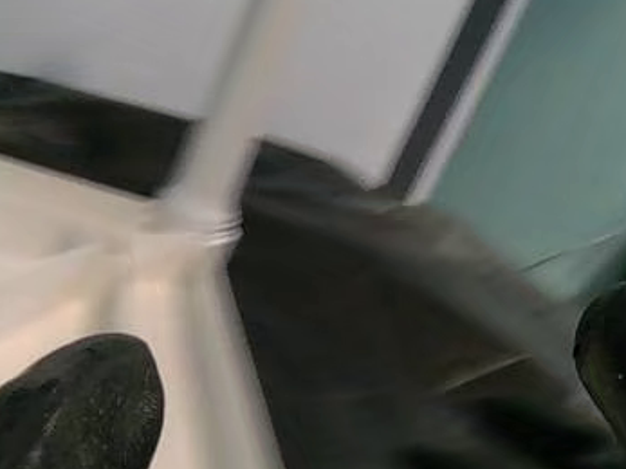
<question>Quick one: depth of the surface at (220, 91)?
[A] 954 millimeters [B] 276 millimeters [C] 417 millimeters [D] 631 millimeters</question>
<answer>C</answer>
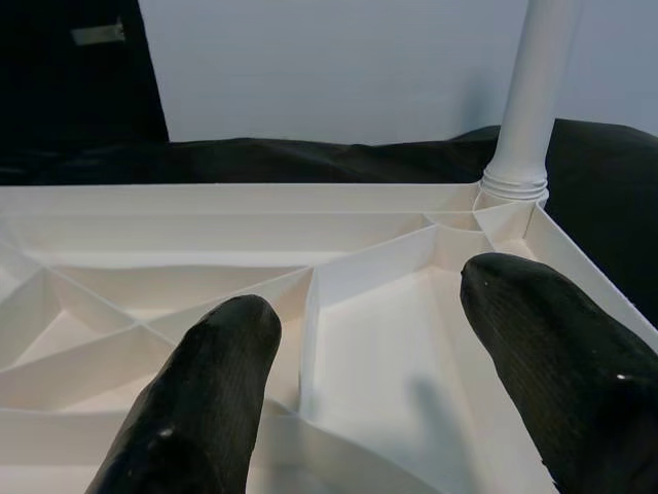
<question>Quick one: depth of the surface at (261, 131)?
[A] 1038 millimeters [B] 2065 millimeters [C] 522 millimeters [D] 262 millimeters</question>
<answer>C</answer>
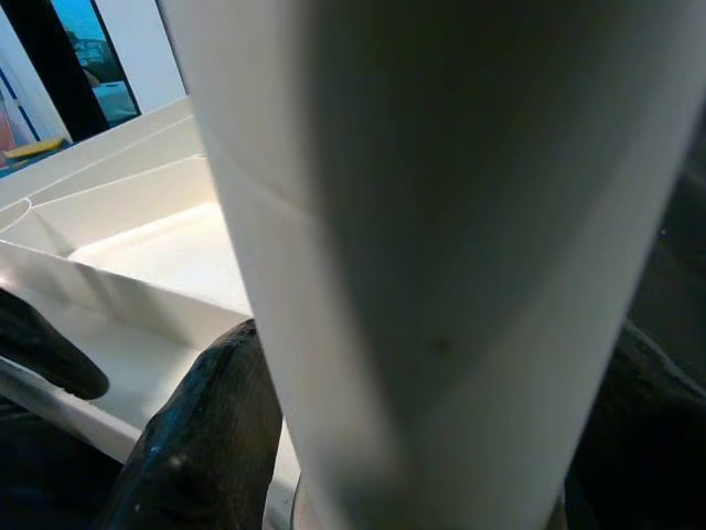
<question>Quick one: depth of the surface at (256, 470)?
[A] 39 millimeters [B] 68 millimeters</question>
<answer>B</answer>
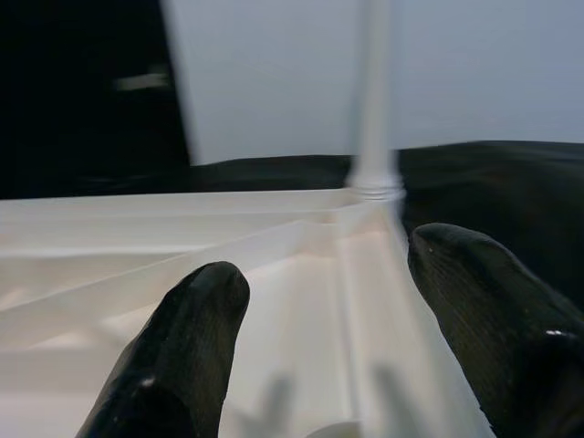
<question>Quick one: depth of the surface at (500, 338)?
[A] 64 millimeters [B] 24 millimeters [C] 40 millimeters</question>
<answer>A</answer>
